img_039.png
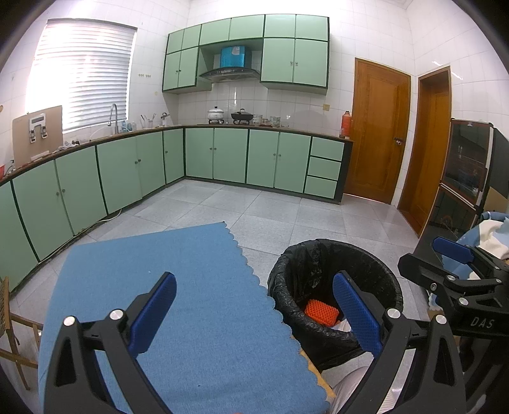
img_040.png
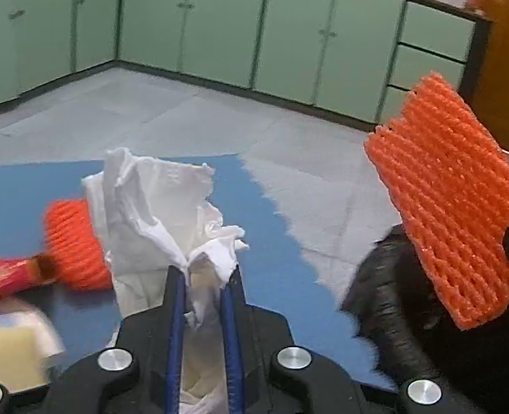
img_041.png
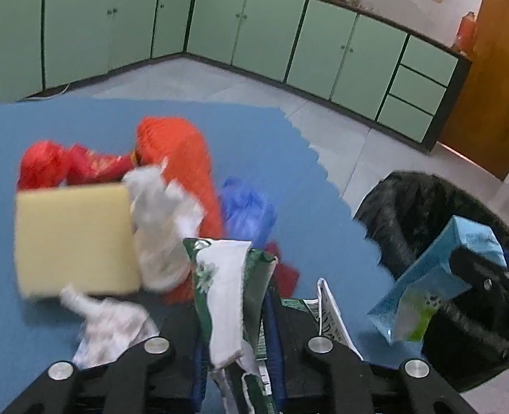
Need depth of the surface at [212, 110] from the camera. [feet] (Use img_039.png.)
7.5
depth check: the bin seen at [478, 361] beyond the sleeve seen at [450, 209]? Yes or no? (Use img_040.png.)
yes
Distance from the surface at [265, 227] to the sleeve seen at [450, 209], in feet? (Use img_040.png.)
0.9
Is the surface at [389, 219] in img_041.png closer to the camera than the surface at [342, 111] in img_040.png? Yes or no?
yes
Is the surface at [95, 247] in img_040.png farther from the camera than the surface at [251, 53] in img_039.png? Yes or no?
no
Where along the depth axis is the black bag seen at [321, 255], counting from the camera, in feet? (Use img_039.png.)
1.8
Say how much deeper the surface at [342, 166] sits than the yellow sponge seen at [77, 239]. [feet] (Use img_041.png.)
4.5
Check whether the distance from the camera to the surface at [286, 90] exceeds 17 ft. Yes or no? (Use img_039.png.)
no
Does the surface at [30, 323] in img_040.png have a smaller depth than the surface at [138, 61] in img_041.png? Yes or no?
yes
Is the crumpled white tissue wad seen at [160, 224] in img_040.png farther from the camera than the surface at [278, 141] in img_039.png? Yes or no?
no
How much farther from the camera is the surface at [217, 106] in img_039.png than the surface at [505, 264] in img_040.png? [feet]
7.2
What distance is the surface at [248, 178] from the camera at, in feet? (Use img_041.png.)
1.3
